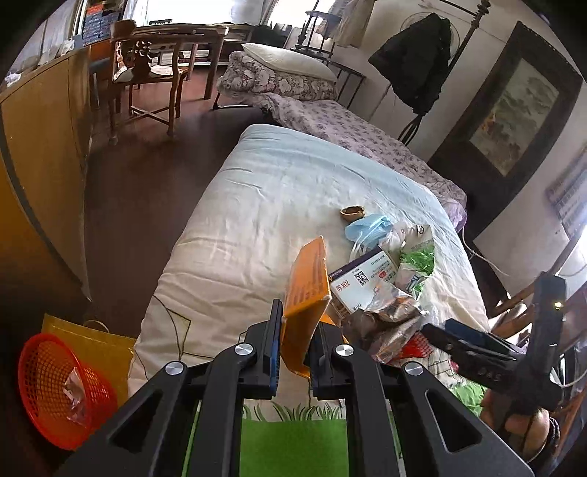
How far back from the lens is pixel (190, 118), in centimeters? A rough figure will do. 132 cm, roughly.
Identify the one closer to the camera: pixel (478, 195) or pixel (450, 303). Pixel (450, 303) is the nearer one.
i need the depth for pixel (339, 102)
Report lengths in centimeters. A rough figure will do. The camera is 167 cm from pixel (339, 102).
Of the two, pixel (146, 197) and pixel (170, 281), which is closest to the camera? Closer: pixel (170, 281)
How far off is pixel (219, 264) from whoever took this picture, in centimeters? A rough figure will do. The depth is 20 cm.
